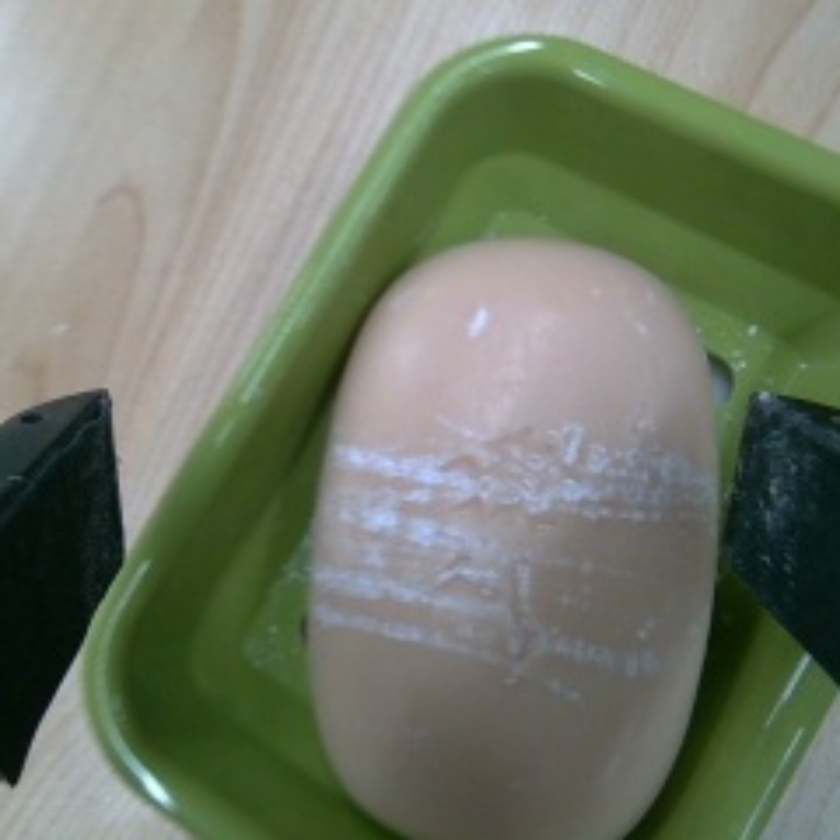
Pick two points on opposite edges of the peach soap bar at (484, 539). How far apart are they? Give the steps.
Real span ≈ 5.4 cm
Opposite edges: (309, 539), (715, 539)
Span in the image = 715 − 309 = 406 px
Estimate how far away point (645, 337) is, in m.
0.092
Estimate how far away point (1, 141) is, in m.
0.168
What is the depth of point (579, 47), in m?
0.112
